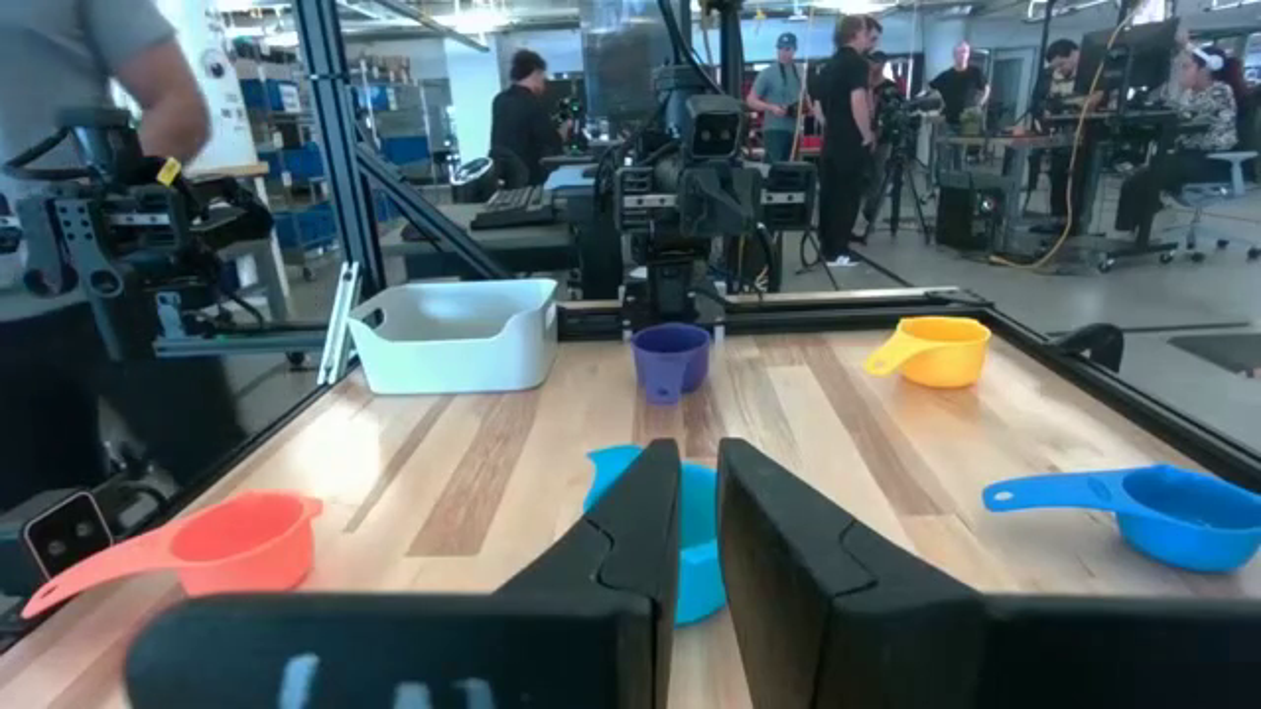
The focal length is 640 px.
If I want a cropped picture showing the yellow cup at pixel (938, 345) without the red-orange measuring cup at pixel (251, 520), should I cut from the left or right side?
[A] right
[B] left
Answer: [B]
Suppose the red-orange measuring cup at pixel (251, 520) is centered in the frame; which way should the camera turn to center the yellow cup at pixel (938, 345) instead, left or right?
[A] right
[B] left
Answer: [A]
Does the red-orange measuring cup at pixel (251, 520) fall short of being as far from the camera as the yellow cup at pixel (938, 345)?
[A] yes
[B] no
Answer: [A]
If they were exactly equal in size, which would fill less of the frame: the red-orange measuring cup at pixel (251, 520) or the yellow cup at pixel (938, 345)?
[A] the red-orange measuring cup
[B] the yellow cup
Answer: [B]
